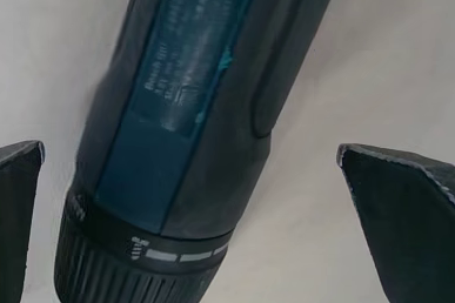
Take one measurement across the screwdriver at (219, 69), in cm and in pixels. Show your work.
True span ≈ 3.5 cm
Edge pixels: (121, 30), (286, 97)
Span in the image = sqrt((286 - 121)^2 + (97 - 30)^2) = 178 px
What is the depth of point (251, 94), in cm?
8.5
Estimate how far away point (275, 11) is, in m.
0.080
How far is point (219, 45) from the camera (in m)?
0.080
